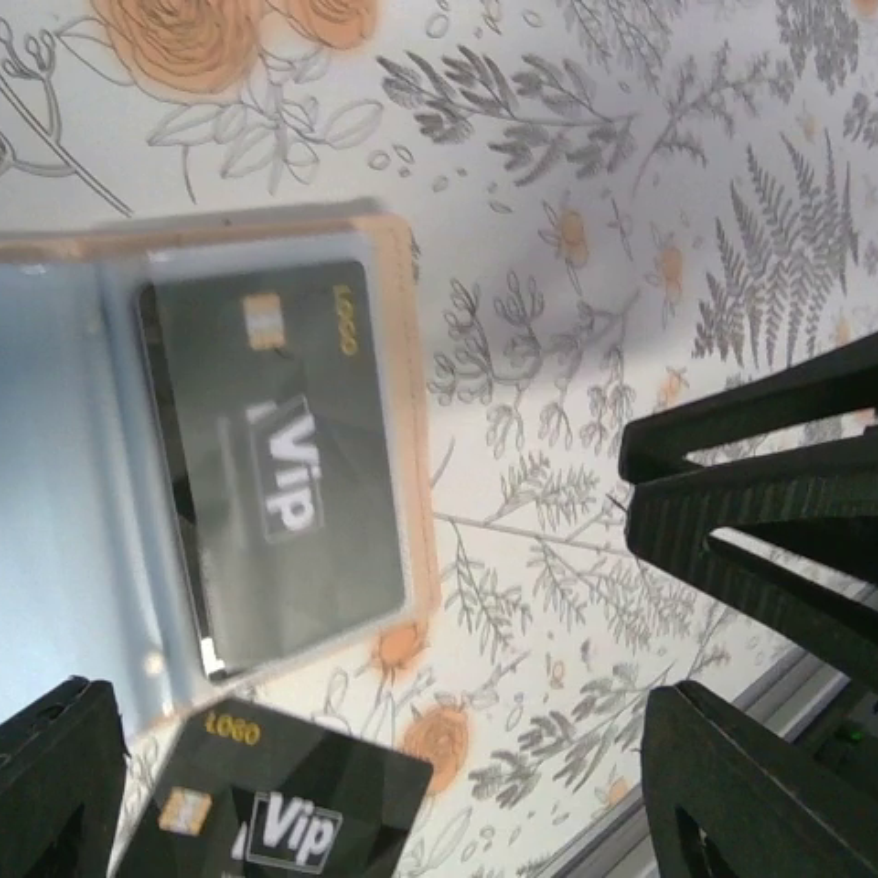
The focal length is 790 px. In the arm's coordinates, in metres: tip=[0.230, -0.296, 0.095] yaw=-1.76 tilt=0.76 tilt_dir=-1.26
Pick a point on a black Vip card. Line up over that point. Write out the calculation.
Black Vip card: pixel (297, 485)
Going straight down, the gripper lands at: (112, 575)
Error right in the image: about 0.039 m
Error up in the image: about 0.016 m
Image right, in the arm's axes = (cos(yaw), sin(yaw)) = (cos(-1.76), sin(-1.76)) = (-0.188, -0.982)
Image up, in the arm's axes = (-sin(yaw), cos(yaw)) = (0.982, -0.188)
Move = error right * image right + error up * image up = 0.039 * (-0.188, -0.982) + 0.016 * (0.982, -0.188) = (0.008, -0.041) m
New position = tip + move = (0.230, -0.296) + (0.008, -0.041) = (0.238, -0.337) m
Distance to move = sqrt(0.008^2 + (-0.041)^2) = 0.042 m
Lined up before moving (within 0.02 m)? 0.042 >= 0.02, so no
